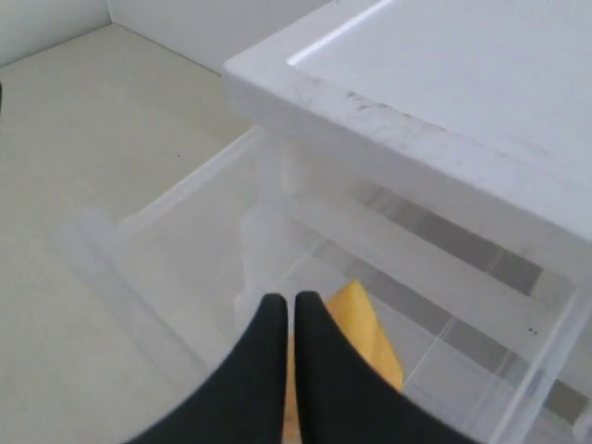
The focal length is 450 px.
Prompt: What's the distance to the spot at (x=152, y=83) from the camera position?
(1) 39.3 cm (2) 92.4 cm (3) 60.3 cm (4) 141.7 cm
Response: 3

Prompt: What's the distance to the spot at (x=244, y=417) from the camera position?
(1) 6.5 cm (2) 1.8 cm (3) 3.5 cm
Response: 1

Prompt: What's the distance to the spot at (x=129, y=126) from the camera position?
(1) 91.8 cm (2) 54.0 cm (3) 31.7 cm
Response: 2

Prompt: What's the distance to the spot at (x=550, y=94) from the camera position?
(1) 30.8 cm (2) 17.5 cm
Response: 2

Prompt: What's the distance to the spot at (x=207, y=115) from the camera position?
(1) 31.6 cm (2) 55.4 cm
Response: 2

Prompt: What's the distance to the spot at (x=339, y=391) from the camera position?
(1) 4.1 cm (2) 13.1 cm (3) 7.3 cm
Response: 3

